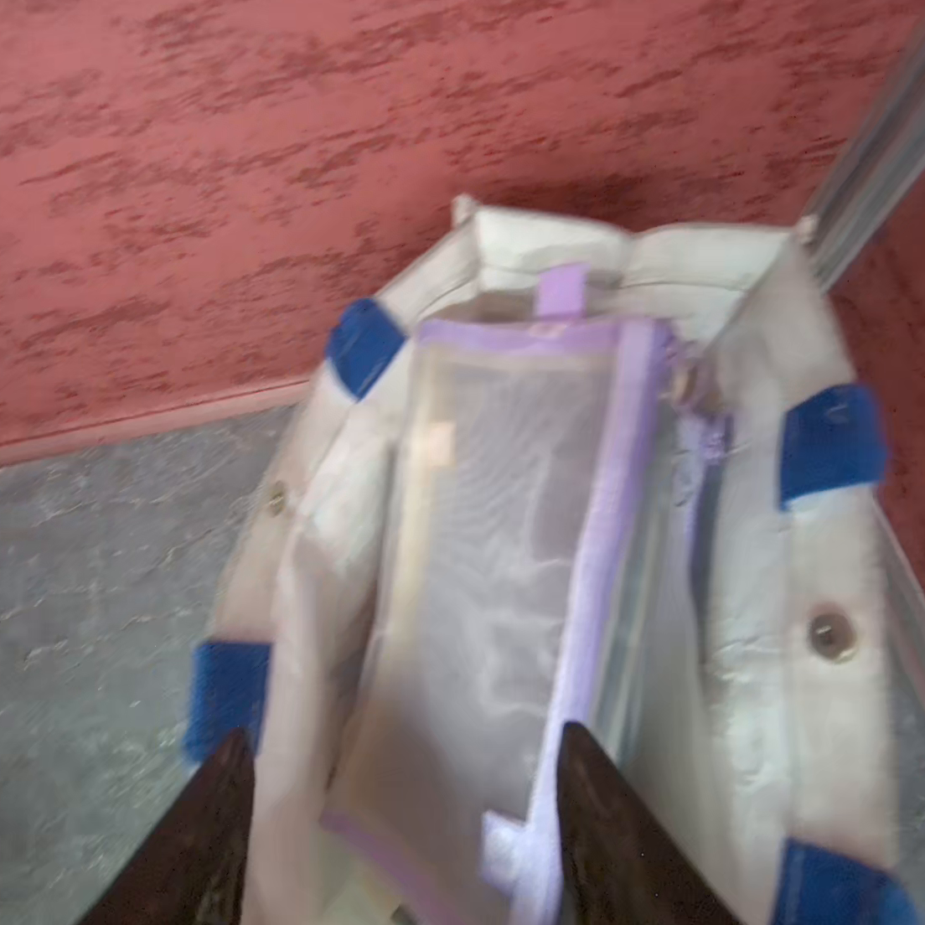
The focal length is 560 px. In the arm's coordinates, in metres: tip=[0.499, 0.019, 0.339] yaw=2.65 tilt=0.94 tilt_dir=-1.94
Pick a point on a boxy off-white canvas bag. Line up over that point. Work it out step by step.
Boxy off-white canvas bag: at (819, 577)
Going straight down, the gripper lands at: (454, 756)
Error right in the picture ≈ 0.131 m
Error up in the picture ≈ 0.054 m
Picture right, in the arm's axes = (cos(yaw), sin(yaw)) = (cos(2.65), sin(2.65)) = (-0.882, 0.472)
Picture up, in the arm's axes = (-sin(yaw), cos(yaw)) = (-0.472, -0.882)
Move = error right · picture right + error up · picture up = 0.131 · (-0.882, 0.472) + 0.054 · (-0.472, -0.882) = (-0.141, 0.014) m
Goal = tip + move = (0.499, 0.019) + (-0.141, 0.014) = (0.358, 0.033) m
Length of the move = √((-0.141)² + 0.014²) = 0.142 m
Lined up before moving (within 0.02 m)? 0.142 ≥ 0.02, so no
